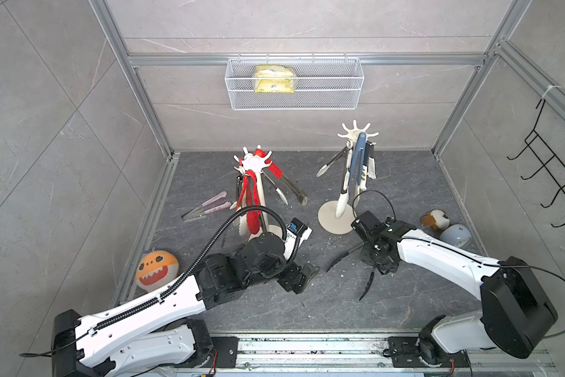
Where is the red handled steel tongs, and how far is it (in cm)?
(279, 174), 75.0 cm
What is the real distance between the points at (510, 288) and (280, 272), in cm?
40.2
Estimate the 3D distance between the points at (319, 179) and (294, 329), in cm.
55.1
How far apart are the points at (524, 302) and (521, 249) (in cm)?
50.2
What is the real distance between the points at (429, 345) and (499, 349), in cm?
22.3
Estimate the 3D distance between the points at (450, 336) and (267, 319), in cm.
46.3
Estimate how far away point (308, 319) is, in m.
0.807
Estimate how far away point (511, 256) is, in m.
0.472
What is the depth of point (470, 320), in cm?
53.9
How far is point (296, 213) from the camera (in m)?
1.035
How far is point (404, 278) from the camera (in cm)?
88.2
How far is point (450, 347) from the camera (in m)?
0.611
